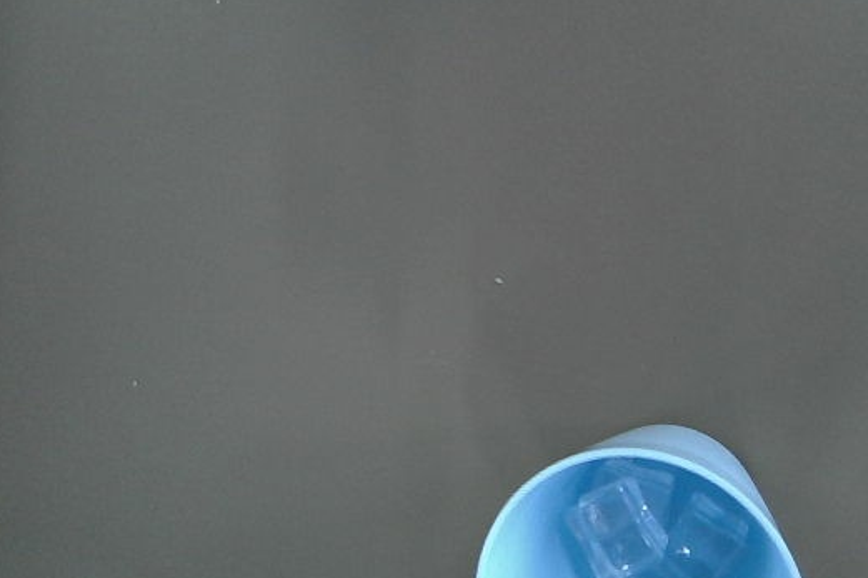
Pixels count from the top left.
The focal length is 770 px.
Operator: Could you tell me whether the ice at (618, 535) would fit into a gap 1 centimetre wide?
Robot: Nope
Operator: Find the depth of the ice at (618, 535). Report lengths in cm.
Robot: 25.0
